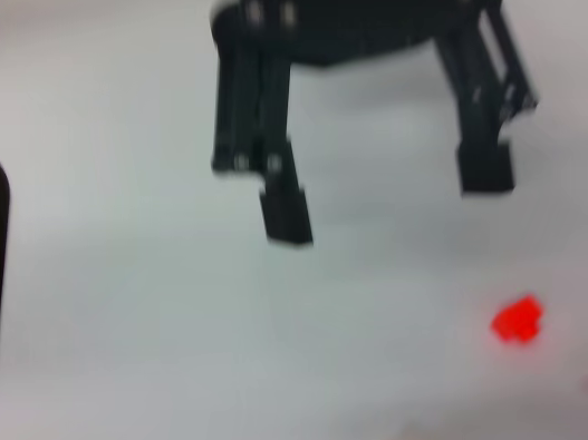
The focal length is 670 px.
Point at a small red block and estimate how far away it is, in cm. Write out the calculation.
Position in the image: (517, 322)
Endpoints: (503, 339), (538, 304)
Size in pixels = sqrt((538 - 503)^2 + (339 - 304)^2) = 49 px
True size: about 2.0 cm
Depth = focal length * true size / size in pixels = 670 * 2.0 / 49 = 27.3 cm
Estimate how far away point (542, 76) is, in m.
0.336
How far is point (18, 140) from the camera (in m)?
0.353
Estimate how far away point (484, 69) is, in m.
0.210
